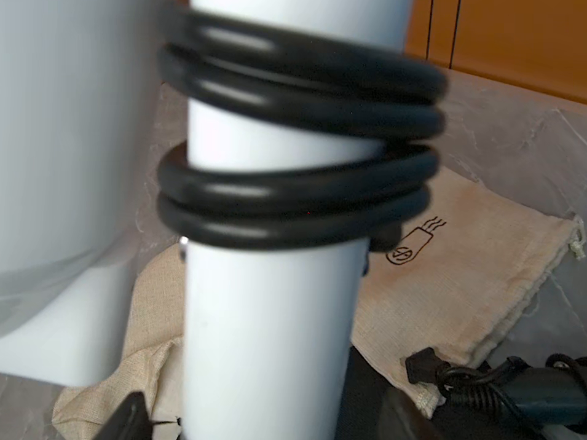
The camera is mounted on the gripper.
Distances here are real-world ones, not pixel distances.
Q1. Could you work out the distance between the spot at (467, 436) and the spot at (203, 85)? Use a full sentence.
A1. The spot at (467, 436) and the spot at (203, 85) sit about 13.1 inches from each other.

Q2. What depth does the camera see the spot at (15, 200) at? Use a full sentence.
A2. The camera sees the spot at (15, 200) at a depth of 2.6 inches.

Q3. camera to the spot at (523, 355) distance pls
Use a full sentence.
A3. The spot at (523, 355) has a depth from the camera of 13.8 inches.

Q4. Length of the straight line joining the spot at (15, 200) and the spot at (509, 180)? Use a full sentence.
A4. The distance from the spot at (15, 200) to the spot at (509, 180) is 18.3 inches.

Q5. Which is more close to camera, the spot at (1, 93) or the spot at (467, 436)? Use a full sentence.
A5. Between the spot at (1, 93) and the spot at (467, 436), the one more in the foreground is the spot at (1, 93).

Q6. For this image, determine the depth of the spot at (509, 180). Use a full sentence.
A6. The estimated depth of the spot at (509, 180) from the camera is 17.5 inches.

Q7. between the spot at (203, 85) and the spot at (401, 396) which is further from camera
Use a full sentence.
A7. Seen from the camera, of the spot at (203, 85) and the spot at (401, 396) the further one is the spot at (401, 396).

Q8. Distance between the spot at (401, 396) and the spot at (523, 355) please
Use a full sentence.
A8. A string stretched from the spot at (401, 396) to the spot at (523, 355) would measure 12.0 inches.

